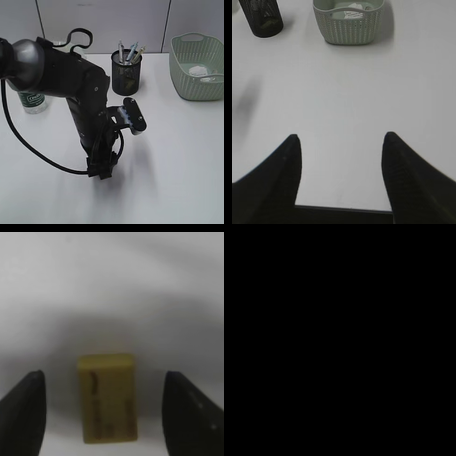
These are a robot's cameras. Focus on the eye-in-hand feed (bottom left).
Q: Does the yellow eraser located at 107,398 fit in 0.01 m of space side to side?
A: Nope
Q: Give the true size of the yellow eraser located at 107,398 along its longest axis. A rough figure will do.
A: Around 3 cm
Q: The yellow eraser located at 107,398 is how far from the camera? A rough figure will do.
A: Around 12 cm
